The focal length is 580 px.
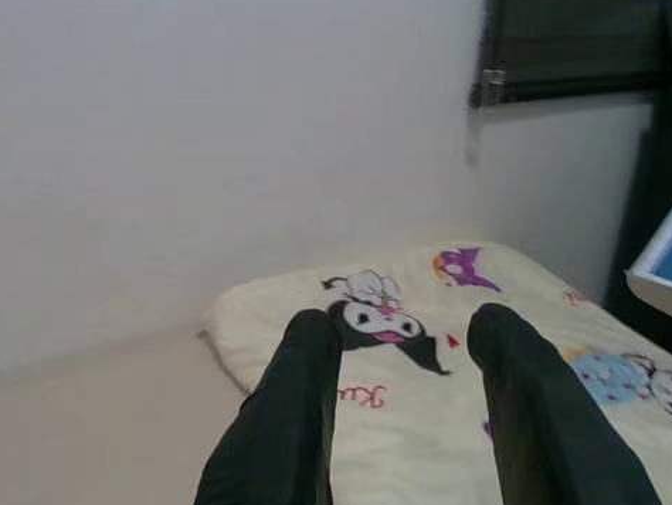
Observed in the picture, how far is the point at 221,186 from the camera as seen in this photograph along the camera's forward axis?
0.899 meters

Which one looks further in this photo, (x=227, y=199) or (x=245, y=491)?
(x=227, y=199)

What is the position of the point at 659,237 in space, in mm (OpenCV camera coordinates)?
(104, -5, 180)

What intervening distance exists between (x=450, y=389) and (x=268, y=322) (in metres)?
0.289

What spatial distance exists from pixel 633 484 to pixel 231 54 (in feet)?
2.772

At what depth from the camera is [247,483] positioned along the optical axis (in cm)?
6.6

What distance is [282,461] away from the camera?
0.223 ft

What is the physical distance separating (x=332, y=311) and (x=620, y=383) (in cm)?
43.7

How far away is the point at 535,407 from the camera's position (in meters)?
0.076

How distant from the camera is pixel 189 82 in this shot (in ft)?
2.687

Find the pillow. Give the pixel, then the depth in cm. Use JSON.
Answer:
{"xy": [430, 370], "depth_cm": 81.8}

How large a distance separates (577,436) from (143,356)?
0.913 meters

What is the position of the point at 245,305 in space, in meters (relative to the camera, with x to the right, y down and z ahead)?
(-0.140, 0.083, 0.915)

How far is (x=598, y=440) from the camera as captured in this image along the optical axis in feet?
0.226

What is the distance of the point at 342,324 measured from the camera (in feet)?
2.958

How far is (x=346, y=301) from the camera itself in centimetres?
94.2

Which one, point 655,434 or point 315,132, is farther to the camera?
point 315,132

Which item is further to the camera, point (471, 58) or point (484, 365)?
point (471, 58)
